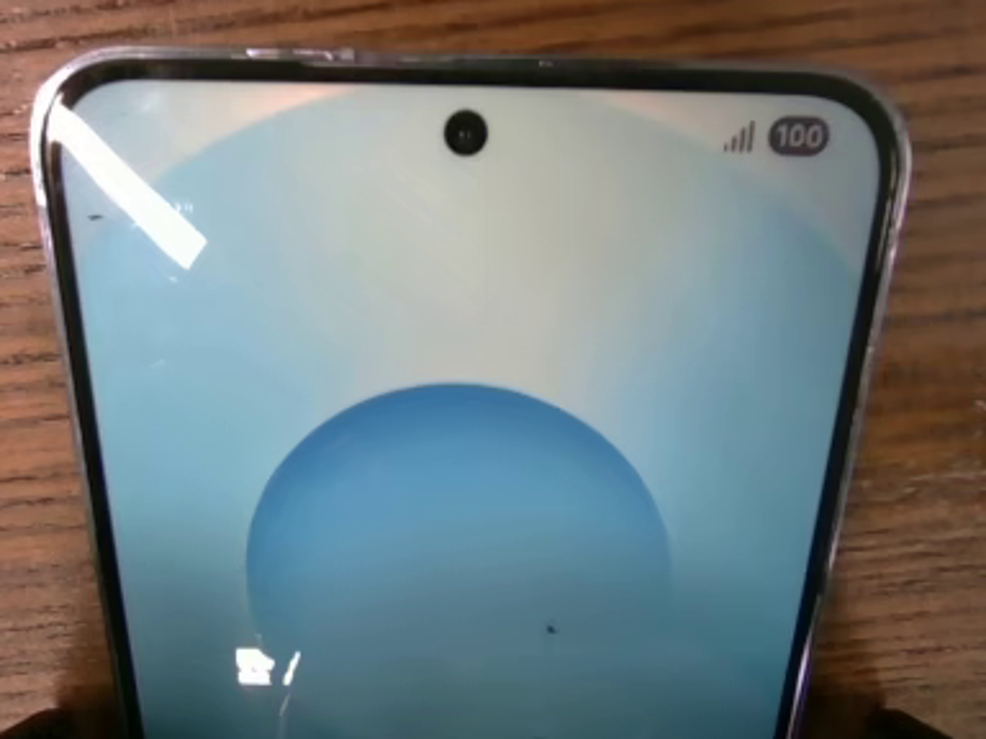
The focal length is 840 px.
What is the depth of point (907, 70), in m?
0.072
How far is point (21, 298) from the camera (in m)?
0.079
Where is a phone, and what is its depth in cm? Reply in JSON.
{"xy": [468, 291], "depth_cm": 7.5}
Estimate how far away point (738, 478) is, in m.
0.082
